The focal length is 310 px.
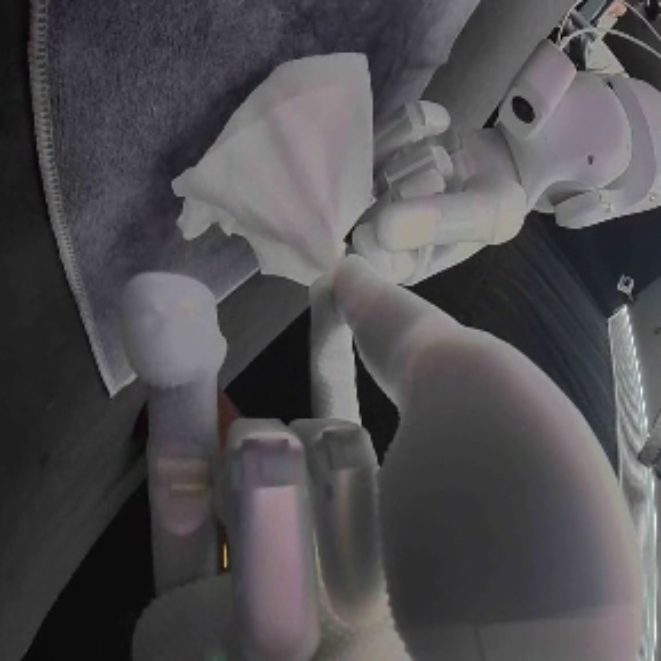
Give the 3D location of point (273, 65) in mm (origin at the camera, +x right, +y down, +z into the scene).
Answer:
(-33, -111, 142)

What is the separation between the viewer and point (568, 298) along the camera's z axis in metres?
1.76

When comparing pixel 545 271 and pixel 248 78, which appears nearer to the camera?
pixel 248 78

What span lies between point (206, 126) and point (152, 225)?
0.156 ft

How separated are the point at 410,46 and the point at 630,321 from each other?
9.104ft

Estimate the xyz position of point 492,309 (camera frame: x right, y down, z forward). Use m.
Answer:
(0.779, -0.099, 1.354)

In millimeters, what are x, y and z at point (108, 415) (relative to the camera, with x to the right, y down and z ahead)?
(-170, 43, 199)

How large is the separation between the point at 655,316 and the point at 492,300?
1.62 m

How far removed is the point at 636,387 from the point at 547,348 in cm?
88.7

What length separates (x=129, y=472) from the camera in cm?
27.4

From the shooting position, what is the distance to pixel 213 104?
0.431ft

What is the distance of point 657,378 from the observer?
1.25m

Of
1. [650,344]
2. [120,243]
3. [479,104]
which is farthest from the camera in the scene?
[650,344]

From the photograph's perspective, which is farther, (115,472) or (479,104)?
(479,104)

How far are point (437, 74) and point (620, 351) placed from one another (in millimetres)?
2519

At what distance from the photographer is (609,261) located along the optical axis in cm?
183.7

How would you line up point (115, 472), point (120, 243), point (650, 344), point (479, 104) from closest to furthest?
point (120, 243) < point (115, 472) < point (479, 104) < point (650, 344)

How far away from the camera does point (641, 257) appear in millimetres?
1664

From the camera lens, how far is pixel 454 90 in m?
0.34

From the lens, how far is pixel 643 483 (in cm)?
100.0

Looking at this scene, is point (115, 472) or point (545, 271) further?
point (545, 271)

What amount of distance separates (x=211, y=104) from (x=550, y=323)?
1930mm

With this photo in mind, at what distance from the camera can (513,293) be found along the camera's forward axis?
1487mm
